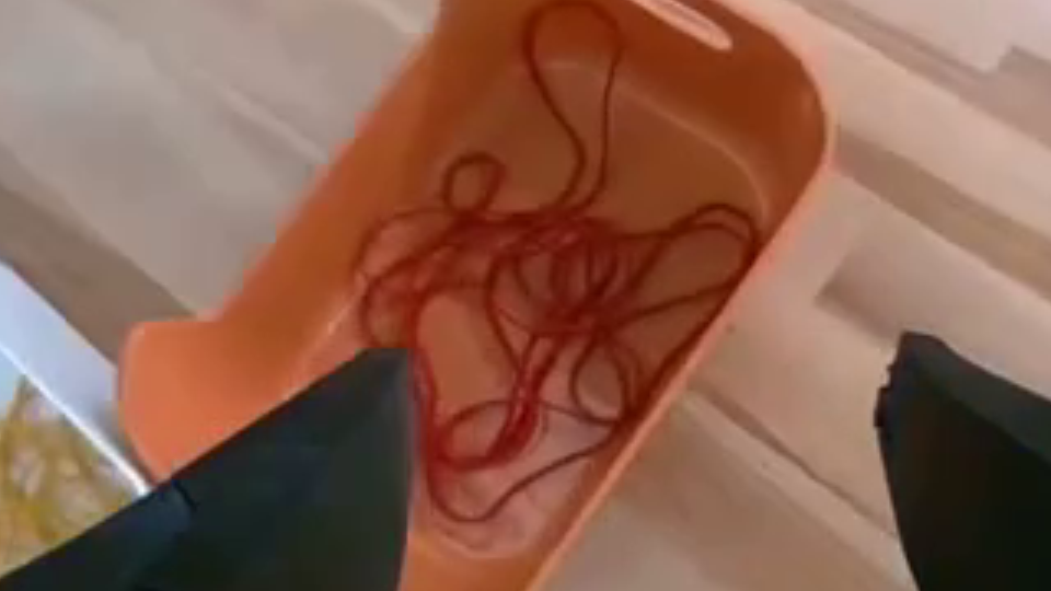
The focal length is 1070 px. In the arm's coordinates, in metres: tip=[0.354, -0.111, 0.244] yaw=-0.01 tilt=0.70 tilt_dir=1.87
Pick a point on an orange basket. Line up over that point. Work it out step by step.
Orange basket: pixel (573, 21)
Spot straight below the gripper: (793, 491)
Offset right in the picture ≈ -0.066 m
Offset up in the picture ≈ 0.159 m
Picture right, in the arm's axes = (cos(yaw), sin(yaw)) = (cos(-0.01), sin(-0.01)) = (1.000, -0.010)
Picture up, in the arm's axes = (-sin(yaw), cos(yaw)) = (0.010, 1.000)
Move = offset right × picture right + offset up × picture up = -0.066 × (1.000, -0.010) + 0.159 × (0.010, 1.000) = (-0.064, 0.160) m
Target = tip + move = (0.354, -0.111) + (-0.064, 0.160) = (0.290, 0.049) m
Distance to move = √((-0.064)² + 0.160²) = 0.172 m
Already lined up (within 0.02 m)? 0.172 ≥ 0.02, so no
